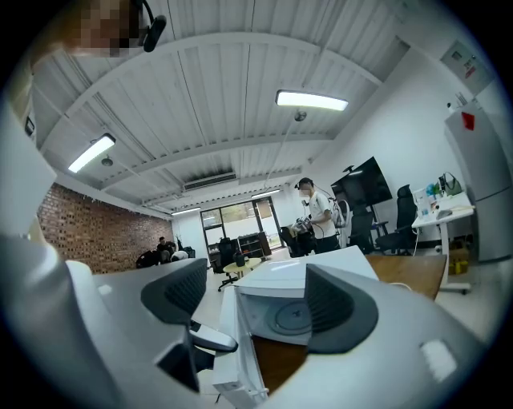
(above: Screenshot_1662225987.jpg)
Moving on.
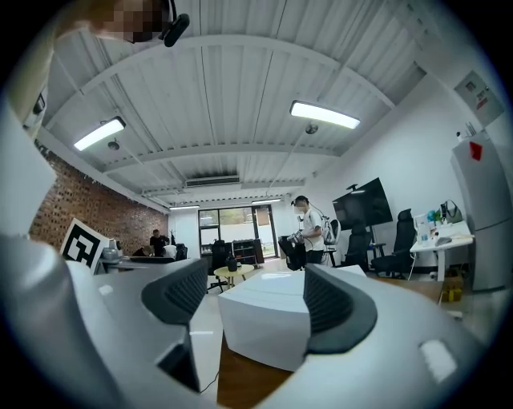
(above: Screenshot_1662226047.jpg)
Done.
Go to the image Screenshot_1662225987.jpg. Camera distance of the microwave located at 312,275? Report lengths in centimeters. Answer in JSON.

{"answer_cm": 6.6}

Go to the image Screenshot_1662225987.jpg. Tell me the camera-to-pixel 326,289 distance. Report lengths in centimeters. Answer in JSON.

{"answer_cm": 5.2}

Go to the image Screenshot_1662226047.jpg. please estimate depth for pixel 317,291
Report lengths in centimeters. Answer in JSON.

{"answer_cm": 6.0}

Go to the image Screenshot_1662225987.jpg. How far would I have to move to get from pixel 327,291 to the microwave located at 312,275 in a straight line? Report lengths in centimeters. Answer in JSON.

{"answer_cm": 1.6}

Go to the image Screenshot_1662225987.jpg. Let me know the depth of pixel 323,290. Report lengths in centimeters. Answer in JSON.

{"answer_cm": 5.4}

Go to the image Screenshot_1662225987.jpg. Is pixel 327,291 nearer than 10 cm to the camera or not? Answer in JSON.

{"answer": true}

